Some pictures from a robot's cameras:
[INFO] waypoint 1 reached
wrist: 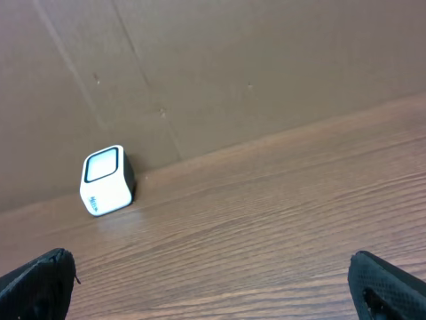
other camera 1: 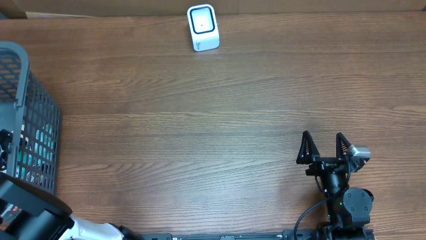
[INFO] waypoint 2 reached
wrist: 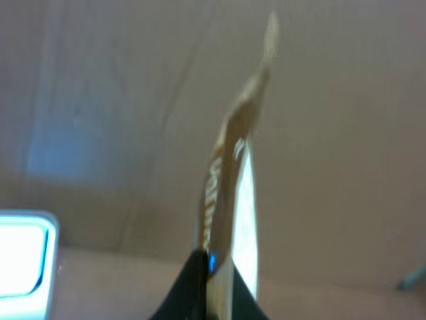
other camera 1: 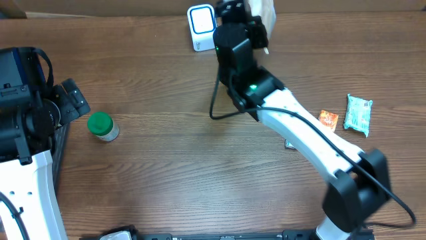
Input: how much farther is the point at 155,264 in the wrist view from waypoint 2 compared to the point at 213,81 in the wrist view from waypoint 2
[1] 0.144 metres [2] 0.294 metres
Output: [1] 0.144 metres
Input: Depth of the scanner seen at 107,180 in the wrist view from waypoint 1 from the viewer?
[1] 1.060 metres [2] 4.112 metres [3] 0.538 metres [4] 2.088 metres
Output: [3] 0.538 metres
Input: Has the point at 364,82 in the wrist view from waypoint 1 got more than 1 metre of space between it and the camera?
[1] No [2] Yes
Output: [1] No
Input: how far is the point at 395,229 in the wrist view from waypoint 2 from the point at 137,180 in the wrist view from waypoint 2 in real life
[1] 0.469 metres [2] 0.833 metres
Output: [1] 0.469 metres
